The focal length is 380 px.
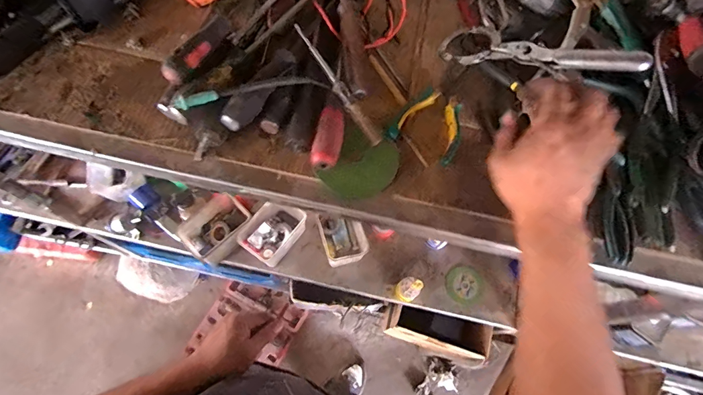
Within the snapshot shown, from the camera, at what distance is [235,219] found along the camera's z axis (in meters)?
0.983

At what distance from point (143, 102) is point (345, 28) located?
26.1cm

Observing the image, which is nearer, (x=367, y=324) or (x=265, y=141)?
(x=265, y=141)

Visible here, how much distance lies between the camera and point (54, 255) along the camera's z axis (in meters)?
1.393

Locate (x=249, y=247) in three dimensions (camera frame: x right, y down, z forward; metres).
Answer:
(-0.246, 0.122, 0.915)

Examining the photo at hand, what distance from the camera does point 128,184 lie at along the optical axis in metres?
0.917

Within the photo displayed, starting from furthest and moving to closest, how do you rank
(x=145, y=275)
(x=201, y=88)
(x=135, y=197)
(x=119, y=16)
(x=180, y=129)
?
1. (x=145, y=275)
2. (x=135, y=197)
3. (x=119, y=16)
4. (x=180, y=129)
5. (x=201, y=88)

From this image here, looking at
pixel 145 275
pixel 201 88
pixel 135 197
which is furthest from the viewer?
pixel 145 275

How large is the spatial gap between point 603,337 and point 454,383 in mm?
1156

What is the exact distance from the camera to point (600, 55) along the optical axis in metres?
0.412

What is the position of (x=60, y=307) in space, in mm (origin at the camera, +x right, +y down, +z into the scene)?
(-1064, 404, 1402)

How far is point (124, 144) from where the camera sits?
44.4 centimetres

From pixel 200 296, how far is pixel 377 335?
67.4 centimetres

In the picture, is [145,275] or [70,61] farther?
[145,275]

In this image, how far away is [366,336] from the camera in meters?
1.385

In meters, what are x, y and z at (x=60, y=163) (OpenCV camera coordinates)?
(-0.773, -0.090, 1.024)

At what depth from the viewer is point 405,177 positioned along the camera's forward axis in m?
0.447

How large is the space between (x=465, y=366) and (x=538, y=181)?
122.1cm

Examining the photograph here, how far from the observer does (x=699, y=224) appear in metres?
0.417

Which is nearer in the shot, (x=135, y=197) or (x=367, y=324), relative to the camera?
(x=135, y=197)

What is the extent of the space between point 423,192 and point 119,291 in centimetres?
139.8

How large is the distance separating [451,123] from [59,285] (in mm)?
1588

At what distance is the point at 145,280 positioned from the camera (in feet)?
4.380
